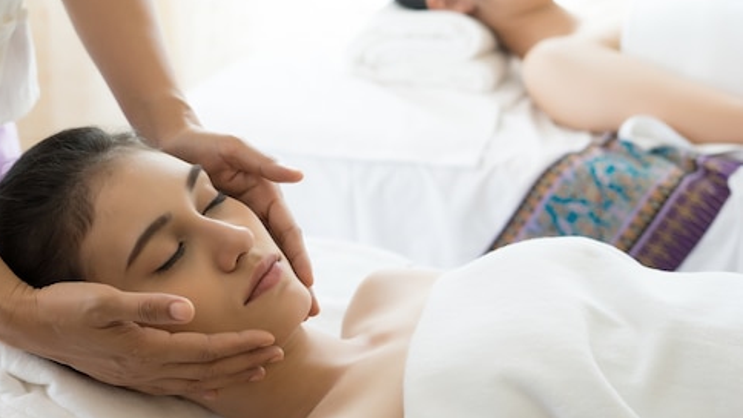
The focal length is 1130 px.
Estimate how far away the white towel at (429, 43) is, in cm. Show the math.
Opposite edges: (352, 44), (509, 67)
Physical span ≈ 35.7 cm
Apparent span = sqrt((509 - 352)^2 + (67 - 44)^2) = 159 px
Distance = focal length * physical span / apparent span = 1130 * 35.7 / 159 = 253.7 cm
